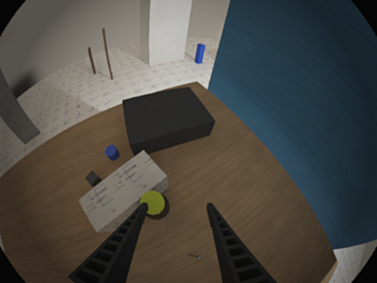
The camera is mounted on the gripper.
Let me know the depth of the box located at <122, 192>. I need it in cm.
19.5 cm

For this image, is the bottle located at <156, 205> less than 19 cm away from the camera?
Yes

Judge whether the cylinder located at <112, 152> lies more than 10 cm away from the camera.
Yes

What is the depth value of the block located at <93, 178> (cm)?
24.4 cm

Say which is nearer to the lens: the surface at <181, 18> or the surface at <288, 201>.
The surface at <288, 201>

